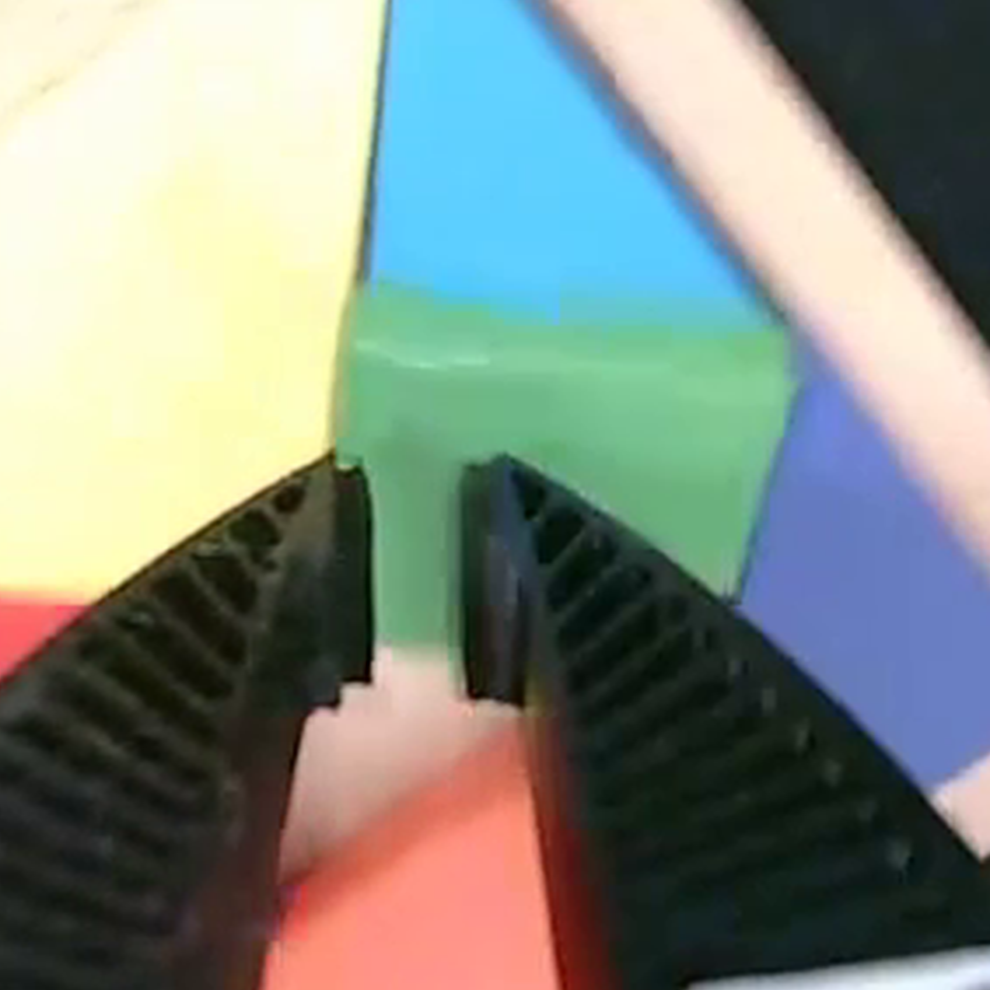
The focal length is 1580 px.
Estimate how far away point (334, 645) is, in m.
0.123
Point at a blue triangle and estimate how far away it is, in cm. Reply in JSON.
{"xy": [522, 201], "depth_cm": 14.2}
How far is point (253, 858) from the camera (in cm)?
9.9
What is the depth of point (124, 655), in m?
0.106
